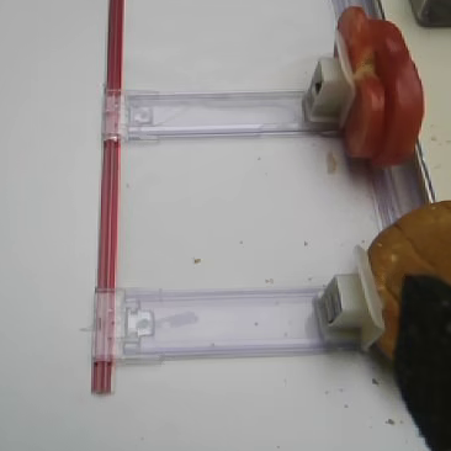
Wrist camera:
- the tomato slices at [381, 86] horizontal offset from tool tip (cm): 11.5 to the right
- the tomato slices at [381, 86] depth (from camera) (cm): 33.4
